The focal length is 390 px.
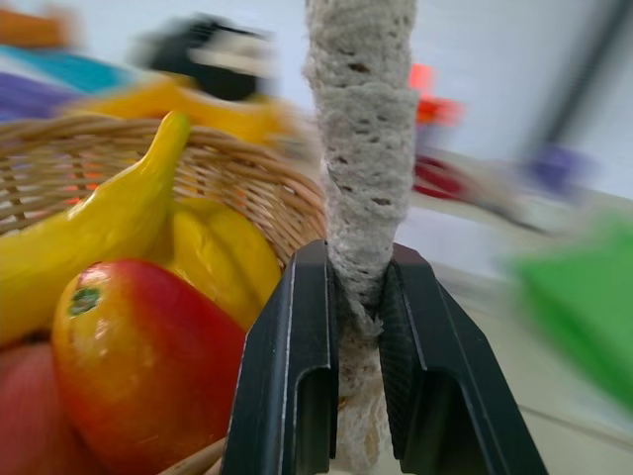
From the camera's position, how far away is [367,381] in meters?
0.09

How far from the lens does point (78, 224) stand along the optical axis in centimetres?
17.4

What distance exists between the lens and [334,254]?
0.08 meters

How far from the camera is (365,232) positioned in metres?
0.07

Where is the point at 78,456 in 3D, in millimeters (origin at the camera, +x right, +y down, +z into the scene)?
(-75, 71, 124)

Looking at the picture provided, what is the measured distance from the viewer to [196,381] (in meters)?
0.12

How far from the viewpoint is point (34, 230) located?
169 mm

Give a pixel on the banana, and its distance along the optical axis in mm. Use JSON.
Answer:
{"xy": [94, 222], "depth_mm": 176}

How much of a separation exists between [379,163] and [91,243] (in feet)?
0.50

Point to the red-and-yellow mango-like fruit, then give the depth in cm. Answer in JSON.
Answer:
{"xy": [148, 372], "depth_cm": 11.3}

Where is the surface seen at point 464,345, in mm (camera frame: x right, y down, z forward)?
(24, 17, 62)

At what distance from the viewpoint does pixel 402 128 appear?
6.6cm

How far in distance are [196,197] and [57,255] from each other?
0.280 feet

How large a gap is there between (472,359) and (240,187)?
194 millimetres

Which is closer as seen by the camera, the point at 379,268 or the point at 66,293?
the point at 379,268

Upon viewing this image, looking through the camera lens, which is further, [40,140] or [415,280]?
[40,140]

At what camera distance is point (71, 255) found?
16.8 cm

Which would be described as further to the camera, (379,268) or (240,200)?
(240,200)

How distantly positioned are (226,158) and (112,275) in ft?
0.40
